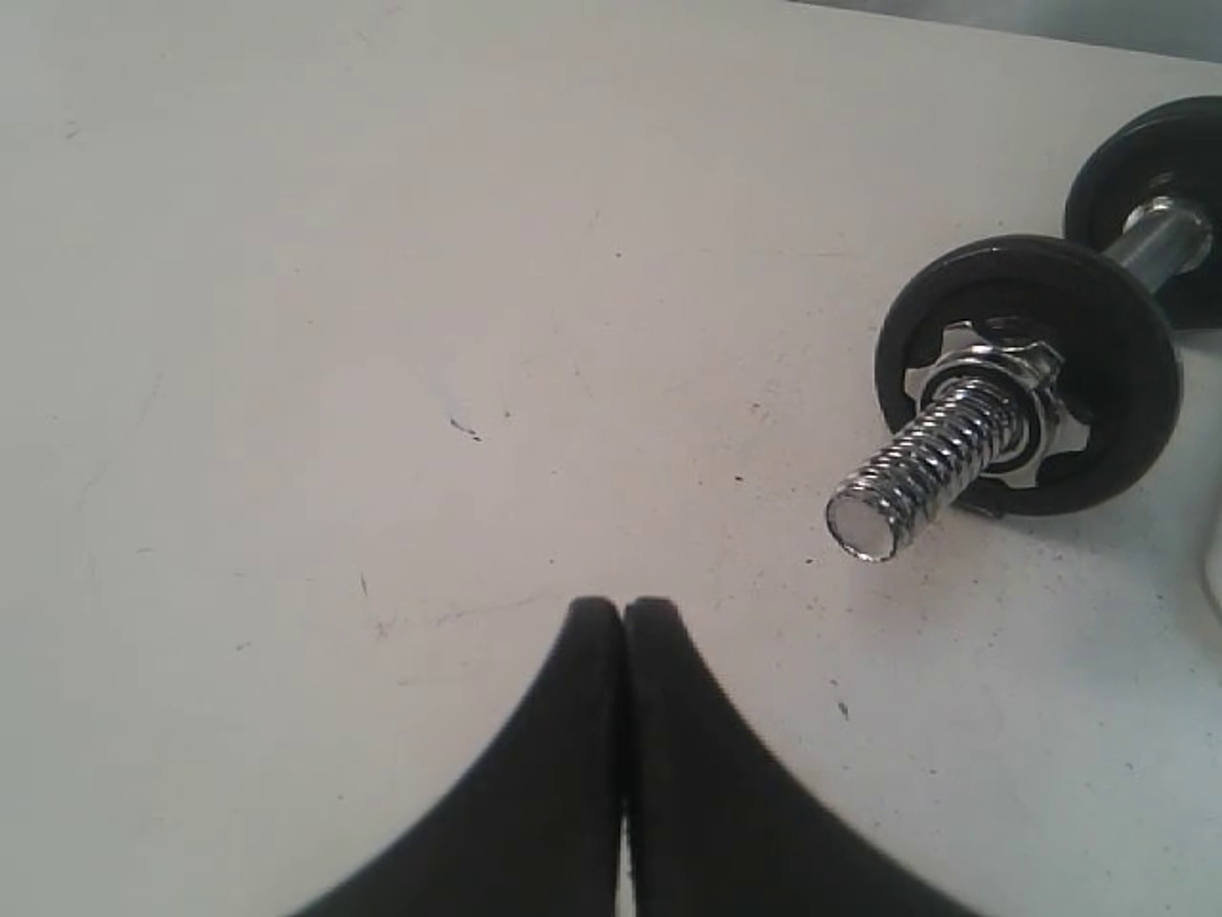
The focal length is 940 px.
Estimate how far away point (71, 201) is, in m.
0.360
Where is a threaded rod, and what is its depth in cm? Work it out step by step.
Position in the image: (881, 507)
Opposite edges: (895, 438), (952, 499)
Apparent span = √((952 - 895)² + (499 - 438)²) = 83 px
Actual span ≈ 2.0 cm
Distance = focal length × actual span / apparent span = 940 × 2.0 / 83 = 22.7 cm
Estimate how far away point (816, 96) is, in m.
0.536
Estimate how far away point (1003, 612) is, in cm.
26.9
